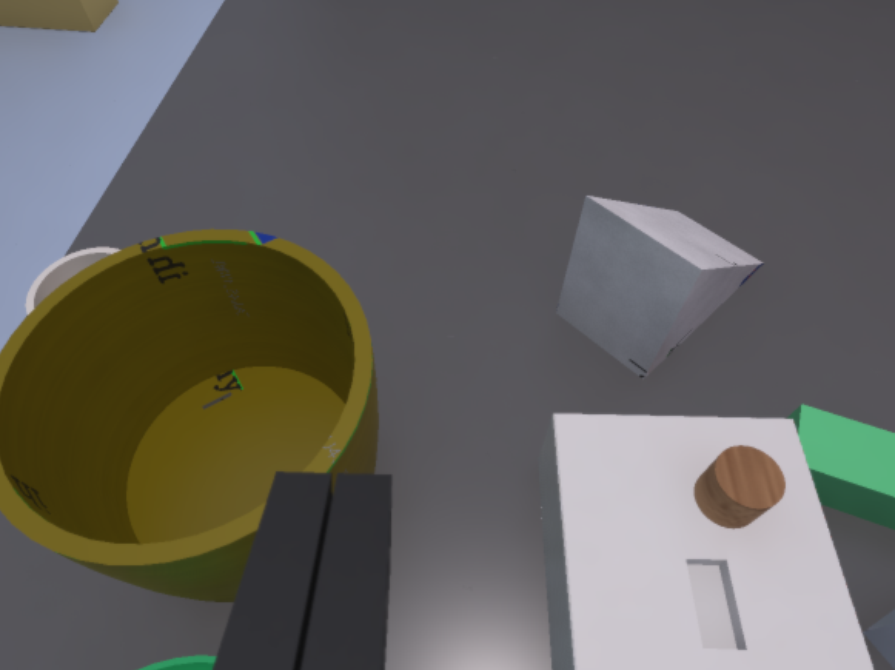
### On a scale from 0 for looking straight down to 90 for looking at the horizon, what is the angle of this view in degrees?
35 degrees

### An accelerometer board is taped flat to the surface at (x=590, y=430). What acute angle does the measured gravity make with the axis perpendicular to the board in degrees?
0 degrees

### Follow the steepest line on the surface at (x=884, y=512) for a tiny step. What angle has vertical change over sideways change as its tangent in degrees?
90 degrees

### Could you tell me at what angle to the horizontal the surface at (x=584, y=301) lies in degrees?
90 degrees

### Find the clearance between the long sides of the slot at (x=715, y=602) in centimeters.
1 cm

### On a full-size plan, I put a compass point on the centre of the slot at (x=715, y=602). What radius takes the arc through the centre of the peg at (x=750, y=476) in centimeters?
3 cm

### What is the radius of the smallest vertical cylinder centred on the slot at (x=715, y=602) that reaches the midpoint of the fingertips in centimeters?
9 cm

